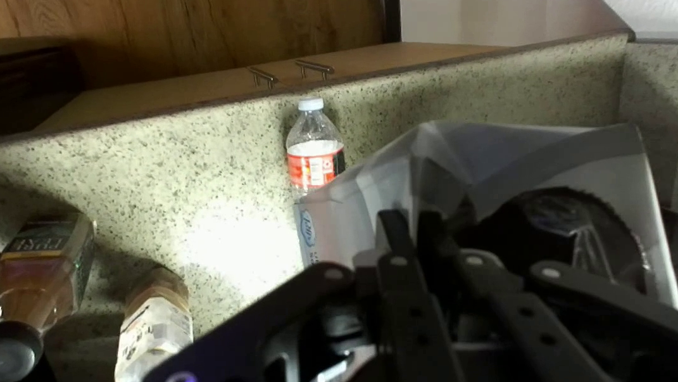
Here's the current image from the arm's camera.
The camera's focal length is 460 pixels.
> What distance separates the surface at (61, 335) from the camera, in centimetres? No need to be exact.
Approx. 51cm.
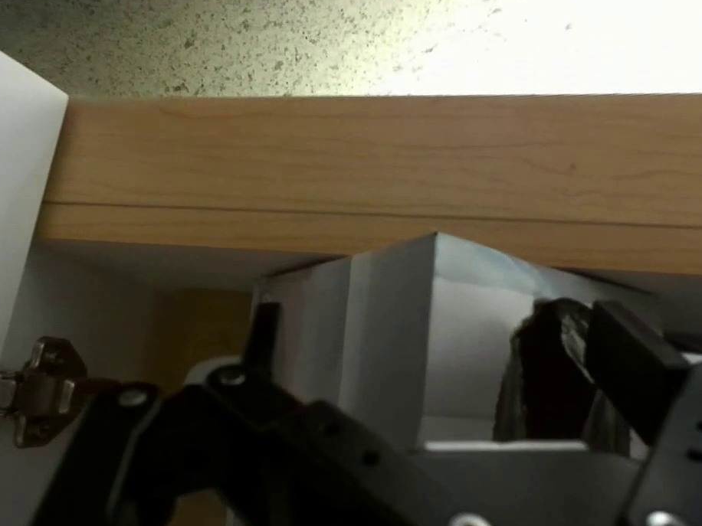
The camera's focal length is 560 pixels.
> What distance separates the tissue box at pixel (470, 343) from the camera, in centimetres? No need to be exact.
Approx. 16cm.
